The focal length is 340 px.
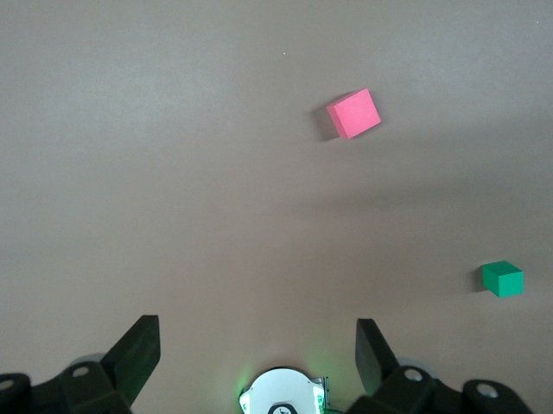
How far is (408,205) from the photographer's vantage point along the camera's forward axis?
64.5 centimetres

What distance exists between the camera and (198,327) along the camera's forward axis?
27.54 inches

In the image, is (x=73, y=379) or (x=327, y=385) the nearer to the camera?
(x=73, y=379)

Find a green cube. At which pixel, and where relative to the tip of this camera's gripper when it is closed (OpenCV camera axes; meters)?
[503, 279], offset (0.445, 0.071, 0.480)

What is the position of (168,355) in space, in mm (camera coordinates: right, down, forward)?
(-239, 313, 716)

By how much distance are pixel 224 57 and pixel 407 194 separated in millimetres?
414

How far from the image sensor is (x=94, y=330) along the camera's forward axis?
69.1cm

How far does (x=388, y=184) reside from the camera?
632 mm

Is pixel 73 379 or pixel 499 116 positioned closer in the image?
pixel 73 379

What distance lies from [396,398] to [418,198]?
60.4 centimetres

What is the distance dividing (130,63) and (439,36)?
520mm

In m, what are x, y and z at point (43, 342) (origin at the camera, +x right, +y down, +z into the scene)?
(-0.492, 0.277, 0.693)

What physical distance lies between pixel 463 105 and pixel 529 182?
0.210 m

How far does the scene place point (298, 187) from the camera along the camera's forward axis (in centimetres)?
62.6

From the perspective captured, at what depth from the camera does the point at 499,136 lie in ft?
2.020

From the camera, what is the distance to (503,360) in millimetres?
763

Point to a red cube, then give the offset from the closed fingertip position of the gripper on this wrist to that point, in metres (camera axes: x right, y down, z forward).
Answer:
(354, 112), offset (0.131, -0.219, 0.369)

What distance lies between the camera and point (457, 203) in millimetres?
650

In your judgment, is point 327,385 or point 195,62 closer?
point 195,62
